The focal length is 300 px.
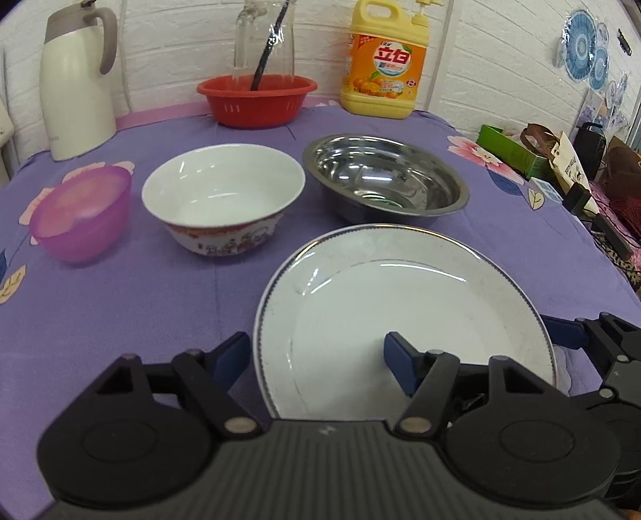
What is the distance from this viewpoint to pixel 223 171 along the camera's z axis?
224mm

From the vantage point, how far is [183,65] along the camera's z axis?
398 millimetres

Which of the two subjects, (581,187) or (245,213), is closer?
(245,213)

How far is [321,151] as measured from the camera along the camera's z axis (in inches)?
9.86

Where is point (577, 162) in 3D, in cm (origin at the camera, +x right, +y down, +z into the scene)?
(77.1, -32.3, 64.7)

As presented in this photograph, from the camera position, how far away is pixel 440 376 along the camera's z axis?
0.272ft

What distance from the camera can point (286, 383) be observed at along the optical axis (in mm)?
129

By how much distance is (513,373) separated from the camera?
0.079m

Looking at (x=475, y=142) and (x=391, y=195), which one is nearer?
(x=391, y=195)

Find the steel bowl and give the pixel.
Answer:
[384, 178]

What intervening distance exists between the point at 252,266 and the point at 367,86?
42.4cm

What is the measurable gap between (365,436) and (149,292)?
0.173m

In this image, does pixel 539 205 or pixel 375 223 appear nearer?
pixel 375 223

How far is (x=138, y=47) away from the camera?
0.333 meters

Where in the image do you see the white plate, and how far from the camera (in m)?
[400,320], 0.177 m

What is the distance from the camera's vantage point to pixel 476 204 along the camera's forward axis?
1.012 ft

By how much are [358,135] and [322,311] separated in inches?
7.51

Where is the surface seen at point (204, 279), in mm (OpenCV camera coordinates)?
(-84, 9, 188)

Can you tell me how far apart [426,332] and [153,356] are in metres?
0.163
